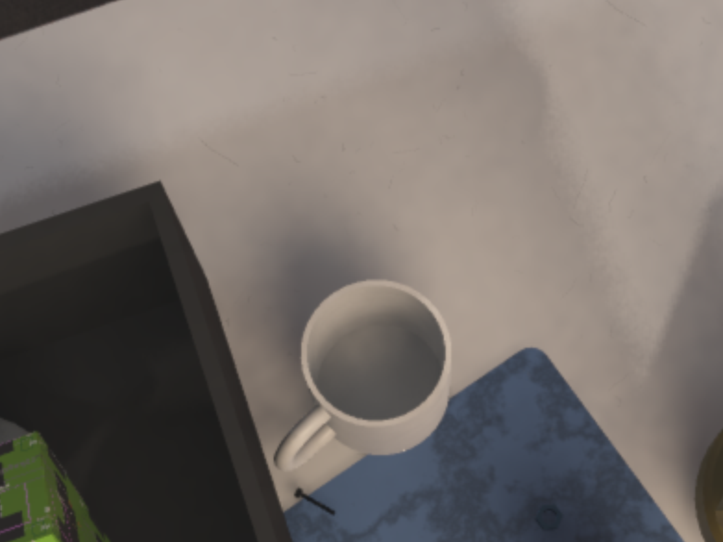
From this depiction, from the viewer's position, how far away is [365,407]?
92.1 centimetres

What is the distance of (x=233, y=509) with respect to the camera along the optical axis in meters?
0.91

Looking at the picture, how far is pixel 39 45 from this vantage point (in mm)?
995

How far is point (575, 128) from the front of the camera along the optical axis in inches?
38.09

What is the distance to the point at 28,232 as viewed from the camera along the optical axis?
78.2 cm
